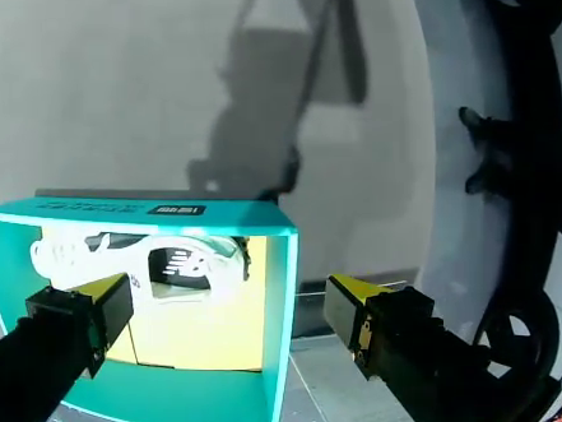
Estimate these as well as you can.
Relative to the camera, the shoe at (x=142, y=258) sits at a depth of 23.5 centimetres.
Relative to the camera, the spot at pixel (x=86, y=200) sits at a depth of 28.9 centimetres.
Relative to the camera, the spot at pixel (x=233, y=270) sits at a depth of 25.8 centimetres.
Relative to the camera, the spot at pixel (x=208, y=254) sits at a depth of 24.6 centimetres.
Relative to the camera, the spot at pixel (x=356, y=0) sits at a depth of 31.5 centimetres.
Relative to the camera, the spot at pixel (x=410, y=106) sits at a depth of 36.4 centimetres.
The distance from the camera to the spot at pixel (x=331, y=36) comes out to 32.2 centimetres.
